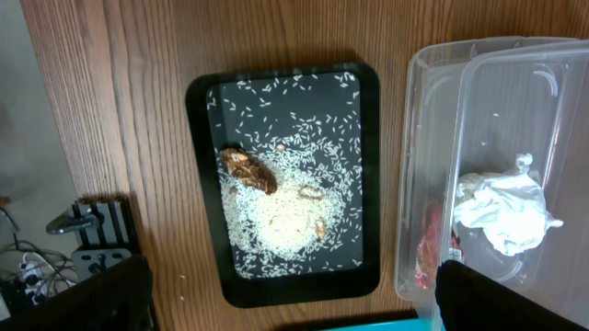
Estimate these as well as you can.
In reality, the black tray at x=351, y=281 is two hundred five millimetres wide.
